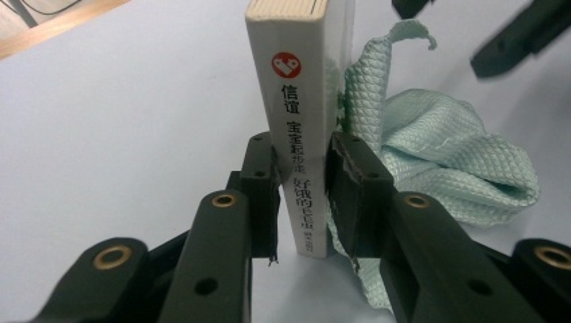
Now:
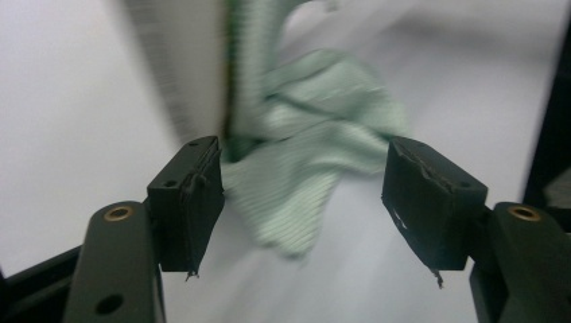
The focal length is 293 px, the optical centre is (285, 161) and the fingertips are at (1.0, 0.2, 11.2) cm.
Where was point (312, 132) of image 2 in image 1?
[417, 180]
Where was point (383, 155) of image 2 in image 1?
[501, 207]
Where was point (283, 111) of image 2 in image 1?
[391, 160]
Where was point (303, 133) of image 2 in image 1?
[408, 184]
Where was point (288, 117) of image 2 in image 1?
[396, 166]
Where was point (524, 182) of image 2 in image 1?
out of view
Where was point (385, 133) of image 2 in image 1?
[503, 185]
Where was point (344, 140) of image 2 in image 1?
[450, 190]
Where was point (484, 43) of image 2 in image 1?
out of view
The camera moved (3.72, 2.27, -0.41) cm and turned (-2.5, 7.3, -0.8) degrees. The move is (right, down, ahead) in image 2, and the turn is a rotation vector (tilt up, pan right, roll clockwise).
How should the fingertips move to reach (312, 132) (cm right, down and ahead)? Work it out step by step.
Same point in image 1: (417, 180)
Lens distortion: small
Corrected for the turn = (417, 180) rotated by (2.5, -7.3, 0.8) degrees = (374, 168)
Disparity in x = 374 - 312 = 62 px
Pixels from centre = 374 - 285 = 89 px
Depth = (focal length × move right - pixels from centre × move ahead) / disparity = (293 × 3.72 - 89 × (-0.41)) / 62 = (1089.96 - (-36.49)) / 62 = 1126.45 / 62 = 18.2 cm
Right of the camera = (x - centre x) × depth / focal length = (312 - 285) × 18.2 / 293 = 1.7 cm
Down from the camera = (y - centre y) × depth / focal length = (132 - 161) × 18.2 / 293 = -1.8 cm
From the fingertips = (right, down, depth) - fingertips = (1.7, -1.8, 18.2) - (1.0, 0.2, 11.2) = (0.7, -2.0, 7.0) cm
Between the fingers? no
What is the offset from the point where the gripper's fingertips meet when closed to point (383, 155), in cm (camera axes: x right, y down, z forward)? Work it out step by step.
Same point in image 1: (501, 207)
Lens distortion: small
Corrected for the turn = (501, 207) rotated by (2.5, -7.3, 0.8) degrees = (447, 193)
Disparity in x = 447 - 383 = 64 px
Pixels from centre = 447 - 285 = 162 px
Depth = (focal length × move right - pixels from centre × move ahead) / disparity = (293 × 3.72 - 162 × (-0.41)) / 64 = (1089.96 - (-66.42)) / 64 = 1156.38 / 64 = 18.1 cm
Right of the camera = (x - centre x) × depth / focal length = (383 - 285) × 18.1 / 293 = 6.1 cm
Down from the camera = (y - centre y) × depth / focal length = (155 - 161) × 18.1 / 293 = -0.4 cm
From the fingertips = (right, down, depth) - fingertips = (6.1, -0.4, 18.1) - (1.0, 0.2, 11.2) = (5.1, -0.6, 6.9) cm
Between the fingers? no
